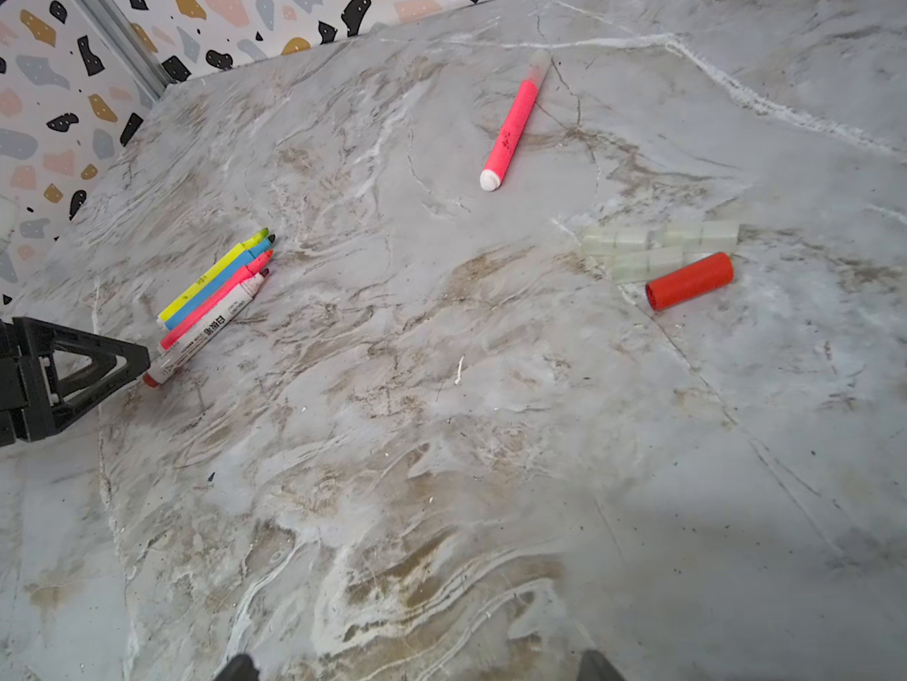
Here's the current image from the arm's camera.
<question>If a box is put right beside the yellow pen at (260, 235) on its left-hand side in the picture, is it horizontally closer to the pink pen at (495, 170) than the yellow pen at (260, 235) is?
a) yes
b) no</question>
<answer>b</answer>
<question>If I exchange the positions of the pink pen at (495, 170) and the yellow pen at (260, 235), which way does the pink pen at (495, 170) travel in this photo, right or left?
a) right
b) left</question>
<answer>b</answer>
